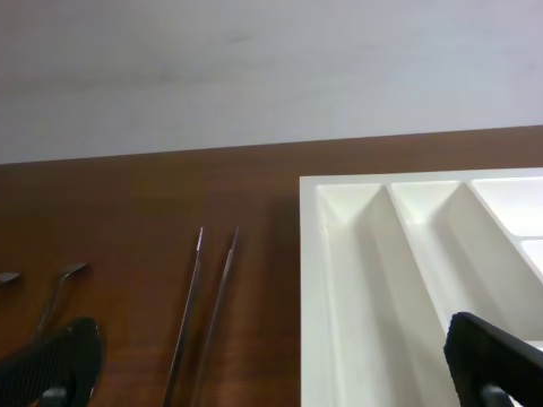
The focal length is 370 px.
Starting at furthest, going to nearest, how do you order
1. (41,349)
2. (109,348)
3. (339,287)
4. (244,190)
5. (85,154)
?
(85,154) → (244,190) → (339,287) → (109,348) → (41,349)

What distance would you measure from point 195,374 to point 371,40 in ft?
1.64

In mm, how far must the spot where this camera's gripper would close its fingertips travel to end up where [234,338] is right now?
216

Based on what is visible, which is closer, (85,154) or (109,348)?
(109,348)

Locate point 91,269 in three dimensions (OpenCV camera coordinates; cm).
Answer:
(-18.7, 6.9, 38.1)

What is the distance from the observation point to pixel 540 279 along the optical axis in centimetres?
26.3

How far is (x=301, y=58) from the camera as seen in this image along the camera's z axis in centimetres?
55.2

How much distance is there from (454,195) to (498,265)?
10.1 cm

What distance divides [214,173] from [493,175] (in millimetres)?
358

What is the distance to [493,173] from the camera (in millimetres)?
392

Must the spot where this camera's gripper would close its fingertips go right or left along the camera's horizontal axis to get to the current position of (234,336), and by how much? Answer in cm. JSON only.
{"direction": "left", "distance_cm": 3.0}

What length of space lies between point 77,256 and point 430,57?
554mm

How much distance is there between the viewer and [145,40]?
535mm

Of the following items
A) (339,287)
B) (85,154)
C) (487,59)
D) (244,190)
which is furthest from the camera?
(85,154)

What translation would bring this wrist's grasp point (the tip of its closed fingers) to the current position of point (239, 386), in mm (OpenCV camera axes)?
(-23, 96, 166)

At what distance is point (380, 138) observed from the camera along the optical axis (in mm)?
610

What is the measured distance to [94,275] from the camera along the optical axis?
372mm

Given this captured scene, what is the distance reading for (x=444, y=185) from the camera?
1.277 ft

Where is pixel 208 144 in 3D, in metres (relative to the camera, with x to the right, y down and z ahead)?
(-0.105, -0.100, 0.619)

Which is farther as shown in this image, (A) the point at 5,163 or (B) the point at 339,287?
(A) the point at 5,163

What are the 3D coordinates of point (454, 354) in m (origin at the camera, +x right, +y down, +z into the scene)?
(0.046, 0.038, 0.092)

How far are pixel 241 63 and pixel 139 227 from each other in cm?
28.9

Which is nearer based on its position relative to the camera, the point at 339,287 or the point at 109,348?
the point at 109,348

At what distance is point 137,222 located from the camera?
1.474 feet

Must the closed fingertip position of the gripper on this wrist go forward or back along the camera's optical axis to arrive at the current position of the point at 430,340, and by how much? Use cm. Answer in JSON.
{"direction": "forward", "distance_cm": 16.5}

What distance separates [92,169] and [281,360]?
46.5 cm

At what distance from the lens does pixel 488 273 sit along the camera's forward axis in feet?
1.06
